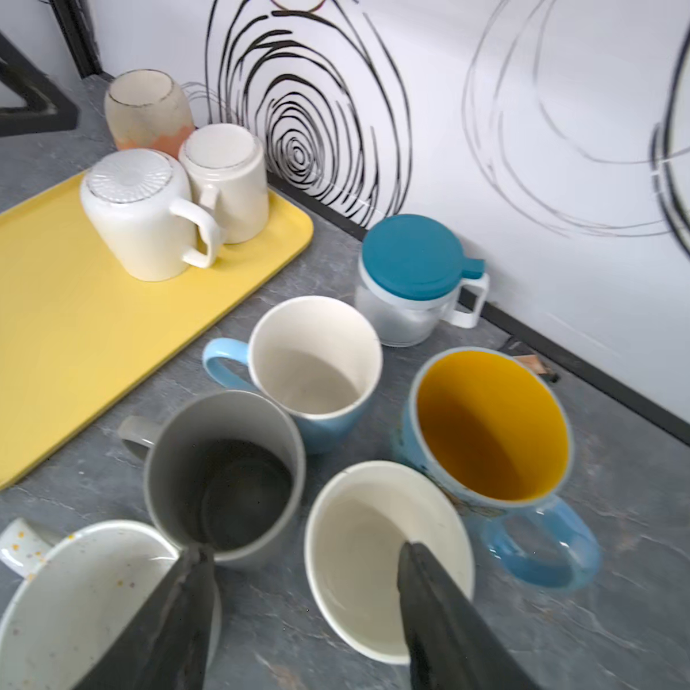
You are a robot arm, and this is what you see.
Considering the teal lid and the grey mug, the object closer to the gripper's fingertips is the grey mug.
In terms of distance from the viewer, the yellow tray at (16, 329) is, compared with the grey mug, farther.
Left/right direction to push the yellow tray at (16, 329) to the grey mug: right.
